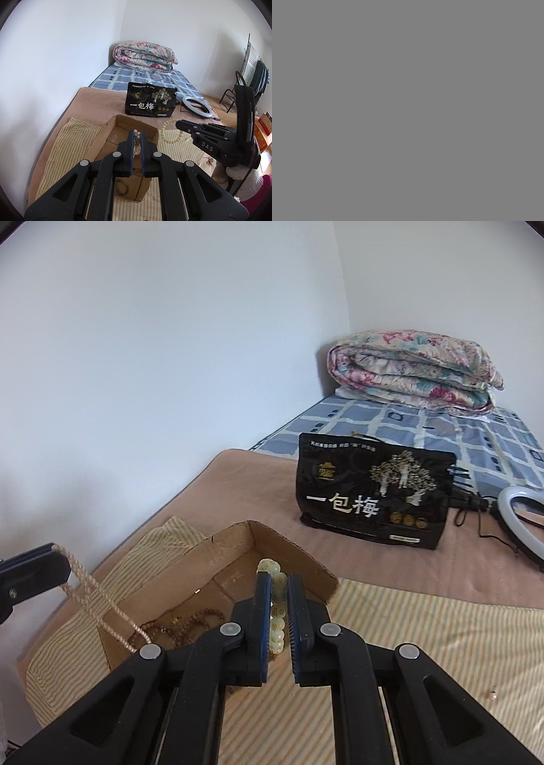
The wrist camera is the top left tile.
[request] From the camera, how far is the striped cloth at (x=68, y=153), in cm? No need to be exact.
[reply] 27
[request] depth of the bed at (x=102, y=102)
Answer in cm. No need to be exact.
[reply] 52
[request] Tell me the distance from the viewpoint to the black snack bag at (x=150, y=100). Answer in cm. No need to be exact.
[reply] 48
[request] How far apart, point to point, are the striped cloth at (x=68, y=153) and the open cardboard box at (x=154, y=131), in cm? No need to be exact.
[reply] 31
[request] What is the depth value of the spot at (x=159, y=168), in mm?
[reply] 67
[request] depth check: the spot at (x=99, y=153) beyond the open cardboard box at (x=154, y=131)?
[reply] no
